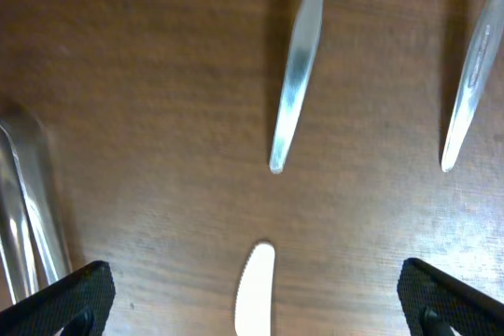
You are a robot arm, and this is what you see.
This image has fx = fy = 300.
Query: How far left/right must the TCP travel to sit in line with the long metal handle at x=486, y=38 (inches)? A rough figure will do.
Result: 4 to the right
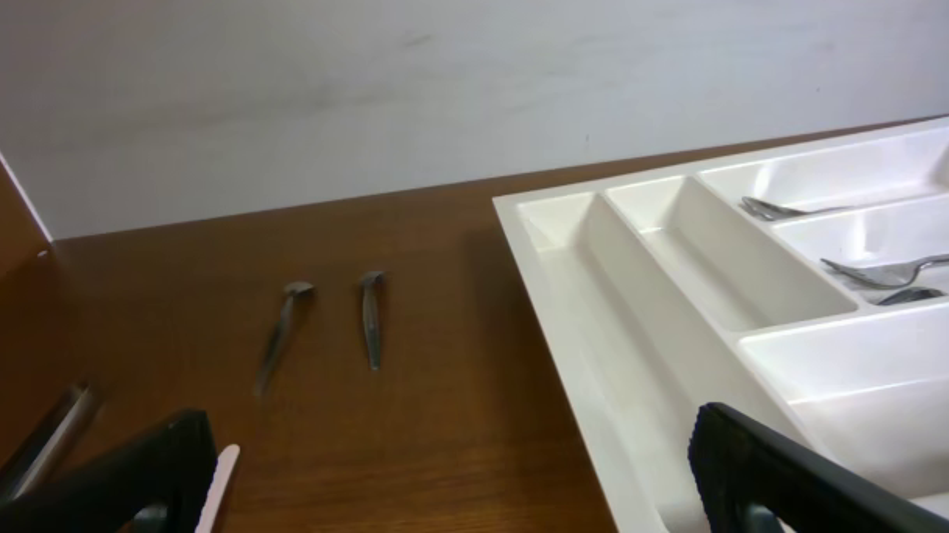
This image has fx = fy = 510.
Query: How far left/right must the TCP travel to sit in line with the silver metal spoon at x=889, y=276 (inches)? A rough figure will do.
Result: 12 to the right
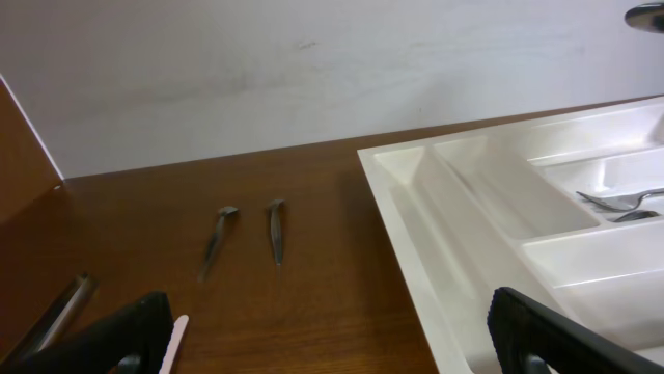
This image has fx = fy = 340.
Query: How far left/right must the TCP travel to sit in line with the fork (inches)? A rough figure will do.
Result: 12 to the right
